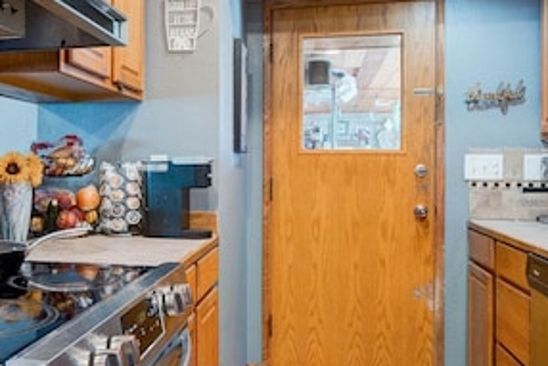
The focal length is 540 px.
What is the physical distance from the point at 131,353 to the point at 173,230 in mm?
1189

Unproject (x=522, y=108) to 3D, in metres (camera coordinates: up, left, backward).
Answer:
(0.38, -1.21, -2.98)

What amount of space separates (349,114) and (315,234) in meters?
0.68

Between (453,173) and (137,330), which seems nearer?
(137,330)

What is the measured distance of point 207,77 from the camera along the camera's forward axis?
7.24ft

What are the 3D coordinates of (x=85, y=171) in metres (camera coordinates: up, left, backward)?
(0.05, 0.75, -2.05)

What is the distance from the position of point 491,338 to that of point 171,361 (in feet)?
5.87

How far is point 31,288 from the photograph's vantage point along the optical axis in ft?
3.84

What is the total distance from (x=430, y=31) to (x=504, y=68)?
408 mm

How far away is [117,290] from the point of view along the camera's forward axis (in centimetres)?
118

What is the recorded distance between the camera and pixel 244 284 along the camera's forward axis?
9.75 feet

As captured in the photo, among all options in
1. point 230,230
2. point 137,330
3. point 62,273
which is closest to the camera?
point 137,330

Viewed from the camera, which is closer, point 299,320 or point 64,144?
point 64,144

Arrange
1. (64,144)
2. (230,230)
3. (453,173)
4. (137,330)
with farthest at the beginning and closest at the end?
(453,173), (230,230), (64,144), (137,330)

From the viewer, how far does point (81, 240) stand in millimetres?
1928

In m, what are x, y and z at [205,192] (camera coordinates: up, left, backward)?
(-0.04, 0.30, -2.25)

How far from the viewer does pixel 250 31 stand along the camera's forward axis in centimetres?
305

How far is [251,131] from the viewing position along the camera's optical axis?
3062 millimetres

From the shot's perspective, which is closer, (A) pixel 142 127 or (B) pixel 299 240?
(A) pixel 142 127

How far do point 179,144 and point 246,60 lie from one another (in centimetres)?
88

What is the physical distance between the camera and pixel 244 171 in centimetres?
299

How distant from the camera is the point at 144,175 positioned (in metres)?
2.10

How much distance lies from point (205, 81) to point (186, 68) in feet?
0.34
